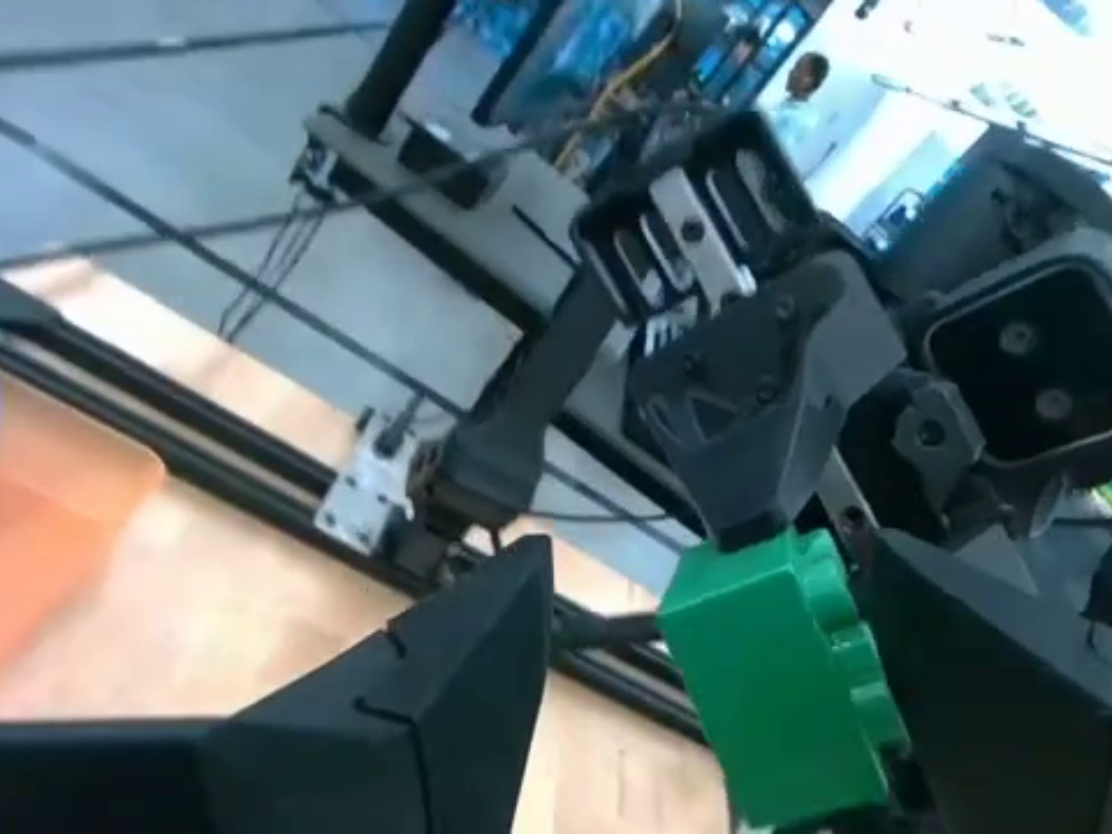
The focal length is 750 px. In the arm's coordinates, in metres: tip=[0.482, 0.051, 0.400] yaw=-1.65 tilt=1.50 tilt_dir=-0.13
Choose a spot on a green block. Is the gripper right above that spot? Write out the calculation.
Green block: pixel (770, 638)
Where the gripper would land: (703, 555)
Offset right in the picture ~ 0.007 m
Offset up in the picture ~ -0.014 m
Picture right, in the arm's axes = (cos(yaw), sin(yaw)) = (cos(-1.65), sin(-1.65)) = (-0.079, -0.997)
Picture up, in the arm's axes = (-sin(yaw), cos(yaw)) = (0.997, -0.079)
Move = offset right * picture right + offset up * picture up = 0.007 * (-0.079, -0.997) + (-0.014) * (0.997, -0.079) = (-0.015, -0.006) m
New position = tip + move = (0.482, 0.051) + (-0.015, -0.006) = (0.467, 0.045) m
Distance to move = sqrt((-0.015)**2 + (-0.006)**2) = 0.016 m
Lined up (within 0.02 m)? 0.016 < 0.02, so yes
